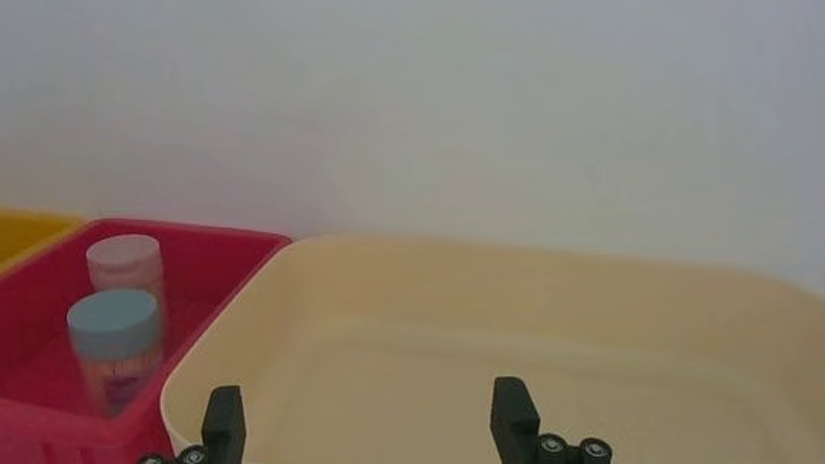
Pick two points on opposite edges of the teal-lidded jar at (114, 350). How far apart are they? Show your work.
Real size ≈ 4.7 cm
Endpoints: (80, 363), (162, 333)
Size in the image = sqrt((162 - 80)^2 + (363 - 333)^2) = 87 px
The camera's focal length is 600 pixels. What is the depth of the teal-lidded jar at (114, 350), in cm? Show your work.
Depth = focal length * real size / size in the image = 600 * 4.7 / 87 = 32.4 cm
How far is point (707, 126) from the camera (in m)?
0.37
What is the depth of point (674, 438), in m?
0.35
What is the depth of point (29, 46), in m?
0.47
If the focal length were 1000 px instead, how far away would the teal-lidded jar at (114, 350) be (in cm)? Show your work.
Depth = focal length * real size / size in the image = 1000 * 4.7 / 87 = 54.0 cm
